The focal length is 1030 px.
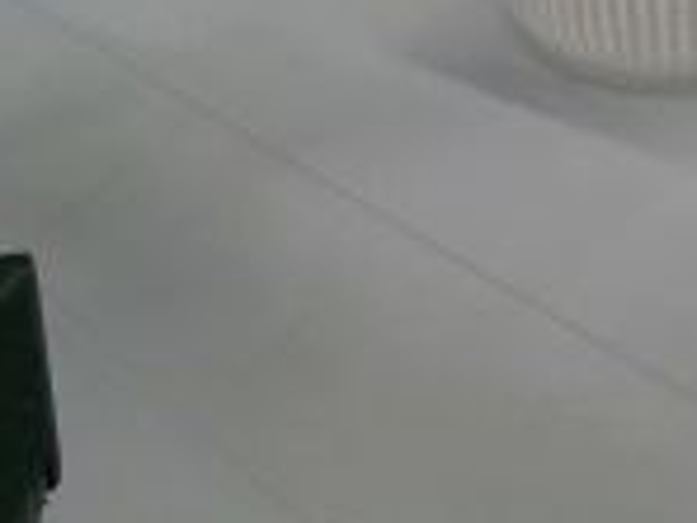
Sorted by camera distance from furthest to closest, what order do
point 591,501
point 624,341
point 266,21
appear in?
point 266,21, point 624,341, point 591,501

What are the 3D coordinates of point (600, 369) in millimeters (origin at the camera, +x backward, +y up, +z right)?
(-283, -30, 71)

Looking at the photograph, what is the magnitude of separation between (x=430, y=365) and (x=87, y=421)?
4.28 inches

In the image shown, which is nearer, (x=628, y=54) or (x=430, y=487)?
(x=430, y=487)

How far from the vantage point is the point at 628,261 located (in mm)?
304

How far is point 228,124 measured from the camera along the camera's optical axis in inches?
15.93

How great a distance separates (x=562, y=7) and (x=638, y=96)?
0.134 ft

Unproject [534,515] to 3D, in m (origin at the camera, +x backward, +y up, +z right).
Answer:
(-0.261, -0.065, 0.048)

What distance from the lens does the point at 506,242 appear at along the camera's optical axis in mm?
323

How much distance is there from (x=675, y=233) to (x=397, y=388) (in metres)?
0.097

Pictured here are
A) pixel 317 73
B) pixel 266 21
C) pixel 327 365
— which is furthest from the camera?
pixel 266 21

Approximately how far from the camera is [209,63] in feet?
1.428

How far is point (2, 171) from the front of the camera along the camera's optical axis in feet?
1.394

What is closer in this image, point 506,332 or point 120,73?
point 506,332

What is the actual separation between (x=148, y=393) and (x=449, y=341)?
0.314 feet

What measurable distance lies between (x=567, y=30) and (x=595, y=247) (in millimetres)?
87

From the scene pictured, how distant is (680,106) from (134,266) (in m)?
0.197

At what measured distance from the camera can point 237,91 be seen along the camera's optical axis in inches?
16.40

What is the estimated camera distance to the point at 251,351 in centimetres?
32.6

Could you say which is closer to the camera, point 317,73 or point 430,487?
point 430,487

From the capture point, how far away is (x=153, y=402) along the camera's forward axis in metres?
0.324

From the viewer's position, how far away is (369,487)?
282mm

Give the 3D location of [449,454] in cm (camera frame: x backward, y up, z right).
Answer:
(-28.0, -5.3, 2.8)
